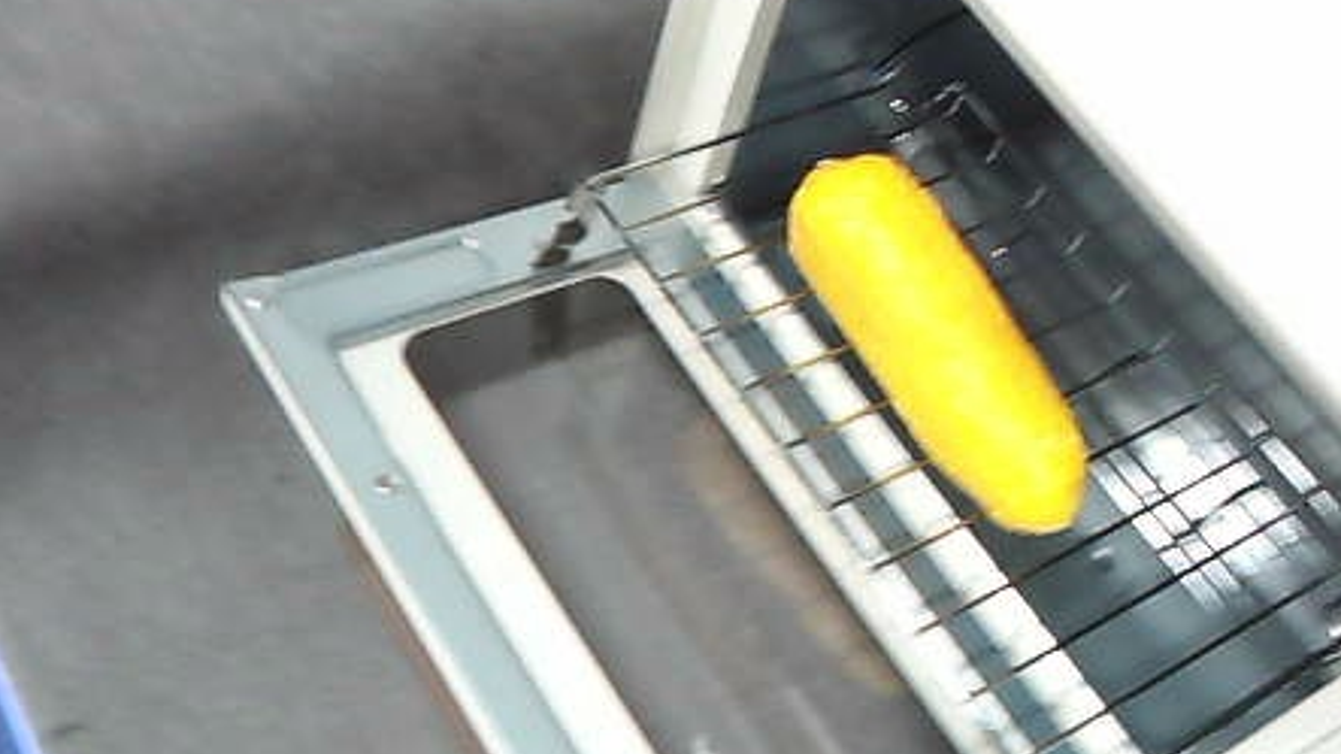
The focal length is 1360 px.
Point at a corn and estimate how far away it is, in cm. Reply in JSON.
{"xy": [876, 249], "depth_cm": 41.2}
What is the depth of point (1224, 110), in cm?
32.1
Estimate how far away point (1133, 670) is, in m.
0.448
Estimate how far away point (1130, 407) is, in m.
0.505
